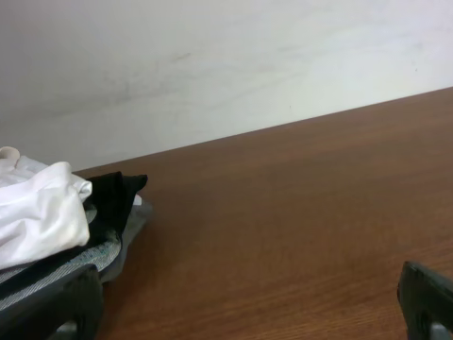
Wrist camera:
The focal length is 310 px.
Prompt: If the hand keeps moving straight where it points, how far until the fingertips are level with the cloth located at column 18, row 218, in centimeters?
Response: 13

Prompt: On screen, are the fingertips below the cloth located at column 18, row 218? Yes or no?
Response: Yes

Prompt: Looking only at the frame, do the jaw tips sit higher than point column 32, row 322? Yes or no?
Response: Yes

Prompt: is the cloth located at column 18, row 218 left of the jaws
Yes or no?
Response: Yes

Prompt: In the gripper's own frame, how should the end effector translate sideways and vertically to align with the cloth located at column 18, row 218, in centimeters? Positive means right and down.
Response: [-19, 7]

